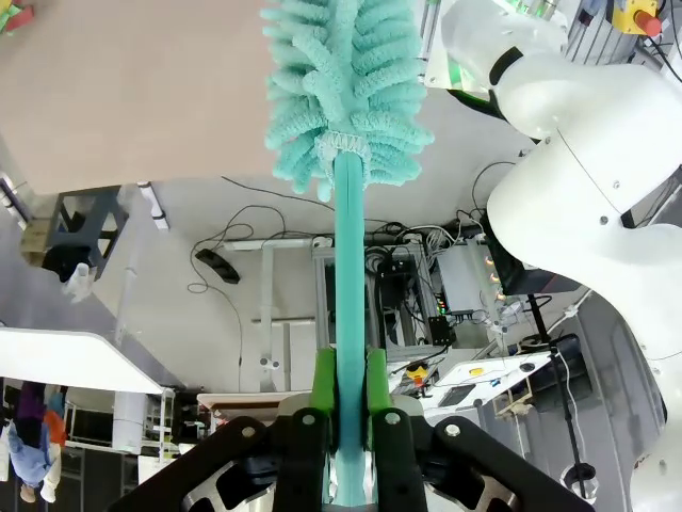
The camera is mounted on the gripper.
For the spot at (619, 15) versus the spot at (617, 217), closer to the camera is the spot at (617, 217).
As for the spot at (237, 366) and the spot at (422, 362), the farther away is the spot at (237, 366).
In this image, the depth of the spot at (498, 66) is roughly 0.39m.
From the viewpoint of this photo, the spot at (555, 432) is 3.66m away.
